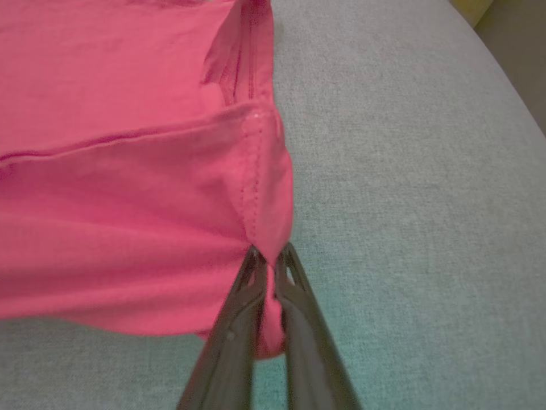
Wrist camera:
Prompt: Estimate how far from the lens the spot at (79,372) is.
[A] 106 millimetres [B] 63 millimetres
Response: [A] 106 millimetres

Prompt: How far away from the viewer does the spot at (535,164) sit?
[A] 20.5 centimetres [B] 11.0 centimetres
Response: [A] 20.5 centimetres

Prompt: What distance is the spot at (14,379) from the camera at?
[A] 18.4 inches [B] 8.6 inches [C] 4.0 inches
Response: [C] 4.0 inches

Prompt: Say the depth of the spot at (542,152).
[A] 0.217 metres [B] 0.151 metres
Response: [A] 0.217 metres

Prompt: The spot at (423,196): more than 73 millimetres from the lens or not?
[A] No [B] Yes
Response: [B] Yes

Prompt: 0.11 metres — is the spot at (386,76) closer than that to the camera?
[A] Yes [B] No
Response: [B] No

